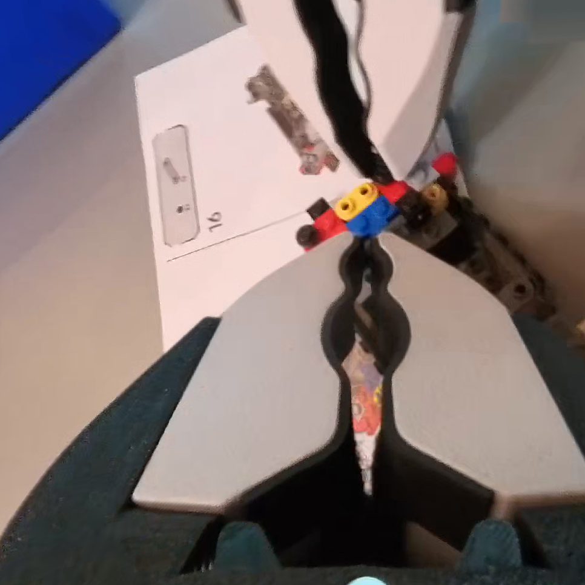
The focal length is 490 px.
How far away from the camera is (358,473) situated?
15.7 centimetres

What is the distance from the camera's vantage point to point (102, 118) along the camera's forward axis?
0.815 ft

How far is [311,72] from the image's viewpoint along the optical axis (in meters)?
0.133

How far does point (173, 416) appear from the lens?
81 millimetres

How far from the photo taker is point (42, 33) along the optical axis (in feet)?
0.784

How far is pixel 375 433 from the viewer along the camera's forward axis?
0.157 meters

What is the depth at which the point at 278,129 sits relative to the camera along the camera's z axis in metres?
0.199

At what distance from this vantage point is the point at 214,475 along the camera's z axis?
71 millimetres

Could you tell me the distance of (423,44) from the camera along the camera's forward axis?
0.362 ft
